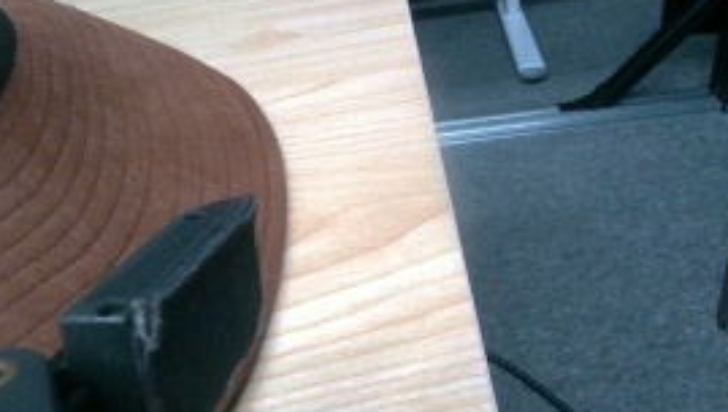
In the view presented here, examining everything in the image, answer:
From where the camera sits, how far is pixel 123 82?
246mm

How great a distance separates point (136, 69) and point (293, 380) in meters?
0.163

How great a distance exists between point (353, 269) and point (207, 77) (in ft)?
0.458

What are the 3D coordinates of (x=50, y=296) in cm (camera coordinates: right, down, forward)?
(-8.3, 2.4, 16.7)

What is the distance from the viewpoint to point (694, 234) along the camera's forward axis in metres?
0.961

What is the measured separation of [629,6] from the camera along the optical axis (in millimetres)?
1696

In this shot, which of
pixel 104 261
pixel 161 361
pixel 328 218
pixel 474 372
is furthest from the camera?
pixel 328 218

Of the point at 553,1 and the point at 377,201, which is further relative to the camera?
the point at 553,1

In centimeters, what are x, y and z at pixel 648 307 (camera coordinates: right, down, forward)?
(44.0, 15.8, 86.6)

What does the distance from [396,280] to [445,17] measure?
1785 mm

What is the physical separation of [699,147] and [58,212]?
1.229 metres

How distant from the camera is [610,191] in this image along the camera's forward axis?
3.554ft

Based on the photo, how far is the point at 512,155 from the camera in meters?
1.223

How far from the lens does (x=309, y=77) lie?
0.291 m

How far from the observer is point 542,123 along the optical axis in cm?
129.7

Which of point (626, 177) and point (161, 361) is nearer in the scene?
point (161, 361)

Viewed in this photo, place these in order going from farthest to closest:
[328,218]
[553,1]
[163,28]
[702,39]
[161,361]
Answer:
[553,1]
[702,39]
[163,28]
[328,218]
[161,361]

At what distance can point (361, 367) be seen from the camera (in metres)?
0.156

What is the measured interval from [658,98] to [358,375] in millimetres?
1343

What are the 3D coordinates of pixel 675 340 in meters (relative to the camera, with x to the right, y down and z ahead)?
(0.457, 0.198, 0.816)

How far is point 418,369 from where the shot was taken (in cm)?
15.1

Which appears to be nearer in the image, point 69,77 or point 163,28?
point 69,77

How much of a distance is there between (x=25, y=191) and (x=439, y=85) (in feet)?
4.548
